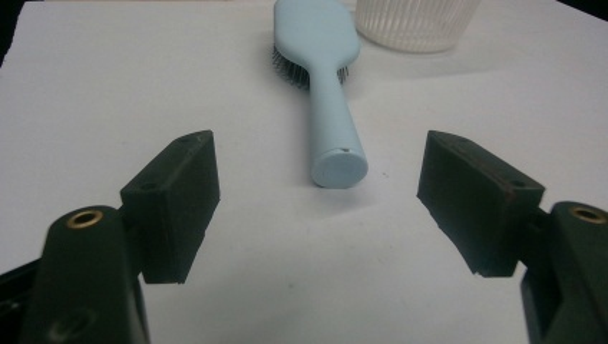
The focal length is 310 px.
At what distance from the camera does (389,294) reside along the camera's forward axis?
0.467 feet

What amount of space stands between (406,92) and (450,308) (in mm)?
193

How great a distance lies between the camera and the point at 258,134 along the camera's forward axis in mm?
212

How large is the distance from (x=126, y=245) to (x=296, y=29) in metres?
0.23

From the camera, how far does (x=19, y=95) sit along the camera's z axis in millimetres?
211

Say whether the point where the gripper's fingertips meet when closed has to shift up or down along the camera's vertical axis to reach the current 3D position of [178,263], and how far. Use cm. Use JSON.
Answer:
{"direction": "down", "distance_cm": 2.7}

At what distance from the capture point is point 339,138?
16.8 cm

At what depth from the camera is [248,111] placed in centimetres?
22.9

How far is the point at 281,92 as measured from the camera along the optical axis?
0.25 metres

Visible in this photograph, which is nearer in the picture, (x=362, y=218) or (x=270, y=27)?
(x=362, y=218)

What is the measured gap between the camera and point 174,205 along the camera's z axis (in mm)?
75

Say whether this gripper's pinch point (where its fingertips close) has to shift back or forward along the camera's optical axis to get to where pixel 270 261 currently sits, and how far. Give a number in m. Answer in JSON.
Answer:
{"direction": "forward", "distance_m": 0.039}

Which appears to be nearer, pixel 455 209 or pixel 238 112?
pixel 455 209

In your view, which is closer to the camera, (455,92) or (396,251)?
(396,251)

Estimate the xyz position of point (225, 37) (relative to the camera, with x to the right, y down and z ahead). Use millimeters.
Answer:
(-79, -135, 311)

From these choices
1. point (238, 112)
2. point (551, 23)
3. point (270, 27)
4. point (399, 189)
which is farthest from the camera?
point (551, 23)

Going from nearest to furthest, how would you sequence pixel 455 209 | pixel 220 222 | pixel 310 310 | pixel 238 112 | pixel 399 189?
pixel 455 209 < pixel 310 310 < pixel 220 222 < pixel 399 189 < pixel 238 112

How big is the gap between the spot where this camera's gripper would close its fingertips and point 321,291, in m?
0.07

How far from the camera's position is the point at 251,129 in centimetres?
21.4

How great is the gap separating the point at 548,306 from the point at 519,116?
0.26 meters

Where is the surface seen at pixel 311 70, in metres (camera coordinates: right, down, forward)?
(0.005, -0.074, 0.228)

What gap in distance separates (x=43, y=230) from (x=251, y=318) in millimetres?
107

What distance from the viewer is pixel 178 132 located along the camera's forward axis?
0.20 m

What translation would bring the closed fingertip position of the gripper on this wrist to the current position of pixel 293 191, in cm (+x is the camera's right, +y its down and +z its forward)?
(-1.1, 1.6, 7.2)

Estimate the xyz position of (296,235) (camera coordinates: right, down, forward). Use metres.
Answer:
(-0.004, 0.032, 0.159)

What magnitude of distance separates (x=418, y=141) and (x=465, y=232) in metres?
0.15

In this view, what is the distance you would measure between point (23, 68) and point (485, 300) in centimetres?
34.0
